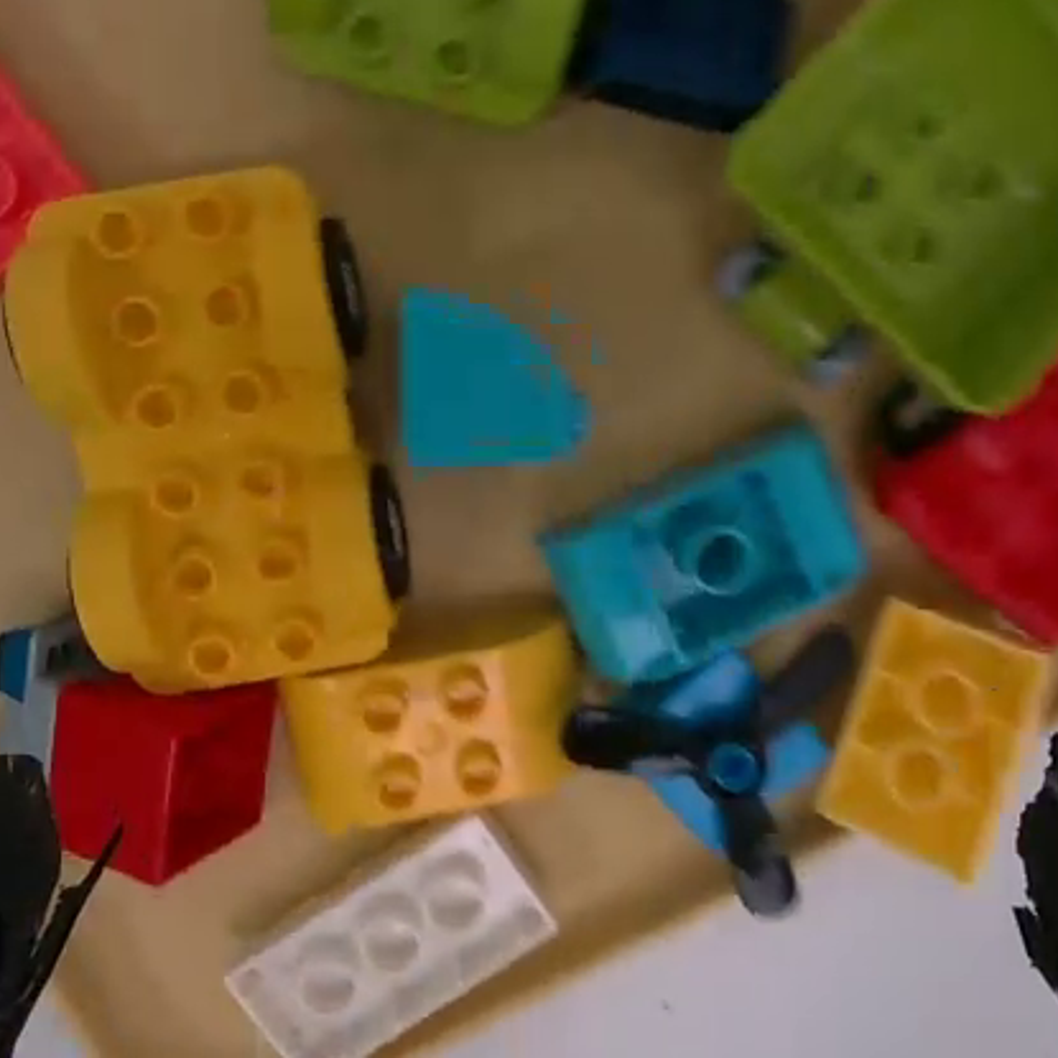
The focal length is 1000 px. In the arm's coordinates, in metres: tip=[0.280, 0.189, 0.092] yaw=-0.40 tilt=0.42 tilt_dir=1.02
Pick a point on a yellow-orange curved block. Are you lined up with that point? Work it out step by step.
Yellow-orange curved block: at (432, 727)
Spot straight below the gripper: (497, 591)
Error right in the image ~ -0.014 m
Error up in the image ~ -0.024 m
Image right, in the arm's axes = (cos(yaw), sin(yaw)) = (cos(-0.40), sin(-0.40)) = (0.921, -0.389)
Image up, in the arm's axes = (-sin(yaw), cos(yaw)) = (0.389, 0.921)
Move = error right * image right + error up * image up = -0.014 * (0.921, -0.389) + (-0.024) * (0.389, 0.921) = (-0.022, -0.017) m
New position = tip + move = (0.280, 0.189) + (-0.022, -0.017) = (0.258, 0.172) m
Length of the move = sqrt((-0.022)**2 + (-0.017)**2) = 0.028 m
Lined up (within 0.02 m)? 0.028 >= 0.02, so no
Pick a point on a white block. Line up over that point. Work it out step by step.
White block: at (396, 944)
Spot straight below the gripper: (497, 591)
Error right in the image ~ -0.023 m
Error up in the image ~ -0.075 m
Image right, in the arm's axes = (cos(yaw), sin(yaw)) = (cos(-0.40), sin(-0.40)) = (0.921, -0.389)
Image up, in the arm's axes = (-sin(yaw), cos(yaw)) = (0.389, 0.921)
Move = error right * image right + error up * image up = -0.023 * (0.921, -0.389) + (-0.075) * (0.389, 0.921) = (-0.050, -0.060) m
New position = tip + move = (0.280, 0.189) + (-0.050, -0.060) = (0.230, 0.129) m
Length of the move = sqrt((-0.050)**2 + (-0.060)**2) = 0.078 m
Already lined up (within 0.02 m)? 0.078 >= 0.02, so no
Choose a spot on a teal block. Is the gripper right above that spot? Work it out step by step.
Teal block: at (707, 557)
Spot straight below the gripper: (497, 591)
Error right in the image ~ 0.041 m
Error up in the image ~ 0.010 m
Image right, in the arm's axes = (cos(yaw), sin(yaw)) = (cos(-0.40), sin(-0.40)) = (0.921, -0.389)
Image up, in the arm's axes = (-sin(yaw), cos(yaw)) = (0.389, 0.921)
Move = error right * image right + error up * image up = 0.041 * (0.921, -0.389) + 0.010 * (0.389, 0.921) = (0.042, -0.007) m
New position = tip + move = (0.280, 0.189) + (0.042, -0.007) = (0.322, 0.182) m
Length of the move = sqrt(0.042**2 + (-0.007)**2) = 0.043 m
Lined up (within 0.02 m)? 0.043 >= 0.02, so no
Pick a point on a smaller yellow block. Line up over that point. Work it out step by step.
Smaller yellow block: at (936, 743)
Spot straight below the gripper: (497, 591)
Error right in the image ~ 0.087 m
Error up in the image ~ -0.027 m
Image right, in the arm's axes = (cos(yaw), sin(yaw)) = (cos(-0.40), sin(-0.40)) = (0.921, -0.389)
Image up, in the arm's axes = (-sin(yaw), cos(yaw)) = (0.389, 0.921)
Move = error right * image right + error up * image up = 0.087 * (0.921, -0.389) + (-0.027) * (0.389, 0.921) = (0.070, -0.059) m
New position = tip + move = (0.280, 0.189) + (0.070, -0.059) = (0.350, 0.130) m
Length of the move = sqrt(0.070**2 + (-0.059)**2) = 0.092 m
Already lined up (within 0.02 m)? 0.092 >= 0.02, so no
